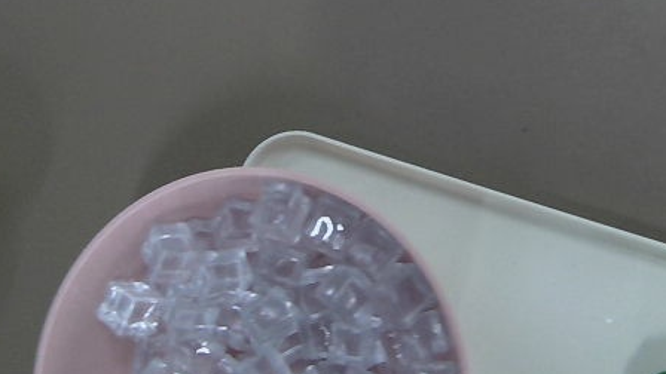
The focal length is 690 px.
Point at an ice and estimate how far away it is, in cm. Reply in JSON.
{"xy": [130, 309], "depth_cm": 34.4}
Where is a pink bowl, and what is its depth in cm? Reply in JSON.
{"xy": [83, 364], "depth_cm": 33.5}
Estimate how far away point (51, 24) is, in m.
0.45
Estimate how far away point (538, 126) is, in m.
0.39
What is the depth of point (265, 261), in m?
0.34
